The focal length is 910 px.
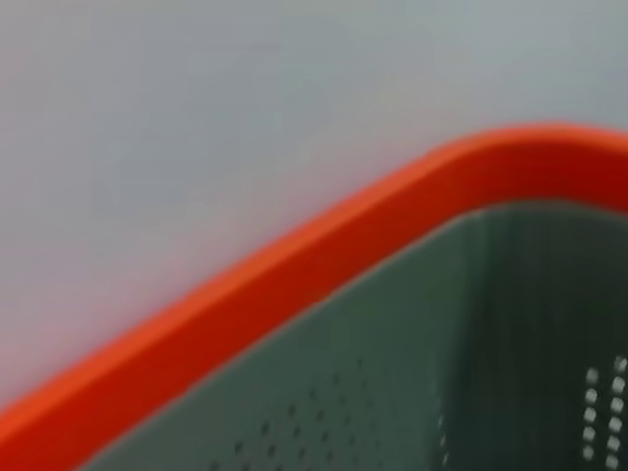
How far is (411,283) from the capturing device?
29.0 cm

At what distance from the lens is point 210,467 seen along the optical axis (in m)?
0.258

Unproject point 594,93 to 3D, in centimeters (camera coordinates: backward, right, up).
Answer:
(-37.1, 11.4, 5.8)

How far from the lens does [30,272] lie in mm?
232

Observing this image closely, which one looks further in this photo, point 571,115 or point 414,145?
point 571,115

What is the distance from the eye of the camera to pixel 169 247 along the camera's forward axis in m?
0.257

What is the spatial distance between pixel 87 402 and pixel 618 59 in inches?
10.21

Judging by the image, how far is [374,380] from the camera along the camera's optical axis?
29.4cm

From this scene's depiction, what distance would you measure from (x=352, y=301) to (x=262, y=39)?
0.081 m

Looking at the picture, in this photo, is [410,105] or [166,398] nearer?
[166,398]

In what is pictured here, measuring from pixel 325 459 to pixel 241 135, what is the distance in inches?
4.24

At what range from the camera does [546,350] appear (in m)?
0.320

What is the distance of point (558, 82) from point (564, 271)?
87 mm

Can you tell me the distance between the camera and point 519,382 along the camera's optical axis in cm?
32.7

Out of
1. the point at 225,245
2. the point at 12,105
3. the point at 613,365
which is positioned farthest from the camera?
the point at 613,365

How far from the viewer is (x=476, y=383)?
32.9 cm

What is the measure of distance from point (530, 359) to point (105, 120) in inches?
6.84

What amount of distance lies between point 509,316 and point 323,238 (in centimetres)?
8.3

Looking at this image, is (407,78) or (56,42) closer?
(56,42)

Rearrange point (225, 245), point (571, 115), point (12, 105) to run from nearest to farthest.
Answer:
point (12, 105) → point (225, 245) → point (571, 115)

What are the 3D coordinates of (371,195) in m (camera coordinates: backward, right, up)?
(-0.284, 0.018, 0.013)

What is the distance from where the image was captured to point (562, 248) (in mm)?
301

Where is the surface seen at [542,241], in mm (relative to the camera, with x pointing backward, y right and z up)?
(-302, 76, -2)
